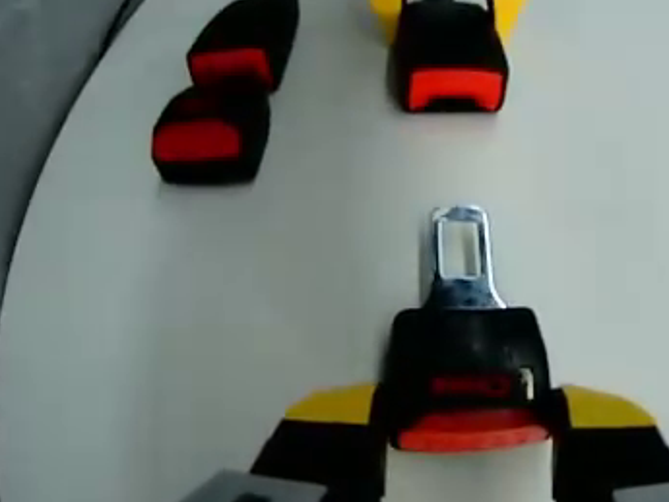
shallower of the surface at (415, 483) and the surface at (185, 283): the surface at (415, 483)
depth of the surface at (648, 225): 0.142m
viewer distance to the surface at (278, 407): 0.140m
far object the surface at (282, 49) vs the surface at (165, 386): the surface at (282, 49)
